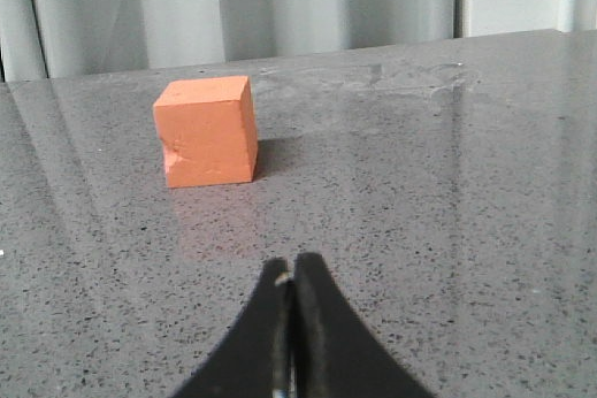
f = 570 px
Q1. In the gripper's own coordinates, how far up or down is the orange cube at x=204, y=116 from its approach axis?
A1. down: 4.4 cm

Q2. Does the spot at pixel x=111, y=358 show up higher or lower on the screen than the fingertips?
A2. lower

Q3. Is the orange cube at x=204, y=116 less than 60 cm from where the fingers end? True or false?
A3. true

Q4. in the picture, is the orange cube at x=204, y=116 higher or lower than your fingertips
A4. higher

